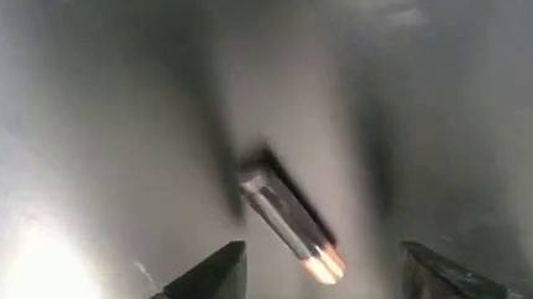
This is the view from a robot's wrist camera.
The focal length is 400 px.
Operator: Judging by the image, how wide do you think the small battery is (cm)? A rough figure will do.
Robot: 1 cm.
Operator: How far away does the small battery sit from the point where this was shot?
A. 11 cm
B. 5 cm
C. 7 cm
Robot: A
